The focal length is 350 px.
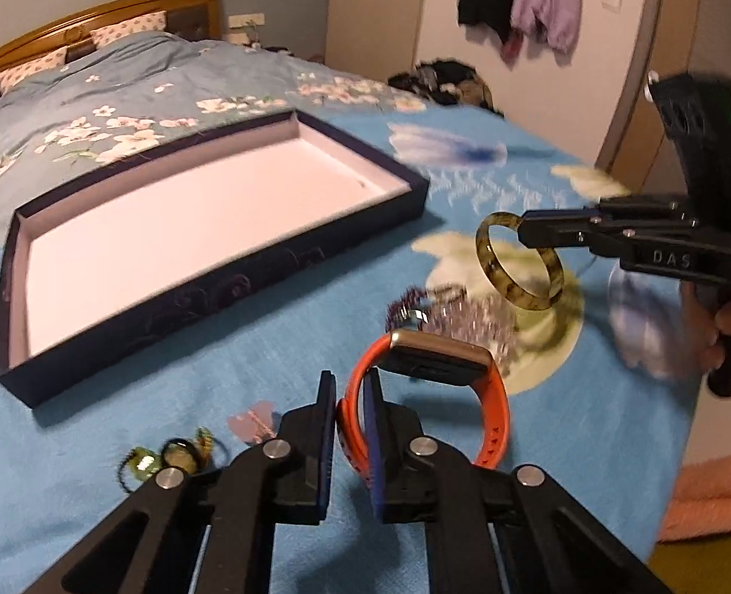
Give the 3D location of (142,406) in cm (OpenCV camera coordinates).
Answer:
(-10.3, 5.2, 13.3)

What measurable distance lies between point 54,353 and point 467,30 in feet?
6.472

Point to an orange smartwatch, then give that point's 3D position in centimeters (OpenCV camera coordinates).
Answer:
(437, 362), at (2.7, 2.4, 12.7)

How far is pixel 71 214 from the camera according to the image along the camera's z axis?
21.3 centimetres

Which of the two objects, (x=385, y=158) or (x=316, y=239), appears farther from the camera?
(x=385, y=158)

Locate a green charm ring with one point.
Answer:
[162,455]

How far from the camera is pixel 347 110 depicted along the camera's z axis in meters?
0.666

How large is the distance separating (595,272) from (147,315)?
308 mm

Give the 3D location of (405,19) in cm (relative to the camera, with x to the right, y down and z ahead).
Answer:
(26.1, -161.4, 155.3)

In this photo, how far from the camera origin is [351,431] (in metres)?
0.103

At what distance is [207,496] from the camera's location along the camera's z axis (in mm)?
60

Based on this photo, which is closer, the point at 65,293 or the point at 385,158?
the point at 65,293

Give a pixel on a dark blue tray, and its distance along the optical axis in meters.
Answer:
(230,277), 0.166 meters

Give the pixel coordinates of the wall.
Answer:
[604,30]

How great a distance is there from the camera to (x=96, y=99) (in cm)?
67.2

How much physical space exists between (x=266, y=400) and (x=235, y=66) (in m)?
1.260

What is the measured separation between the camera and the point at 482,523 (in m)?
0.049

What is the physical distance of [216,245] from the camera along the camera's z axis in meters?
0.211

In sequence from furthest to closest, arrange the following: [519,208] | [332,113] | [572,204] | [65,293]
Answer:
[332,113] > [572,204] > [519,208] > [65,293]

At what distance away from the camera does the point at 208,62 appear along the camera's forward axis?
1.035 m

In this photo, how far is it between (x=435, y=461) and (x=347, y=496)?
7.3 cm

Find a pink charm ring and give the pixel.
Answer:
[253, 418]
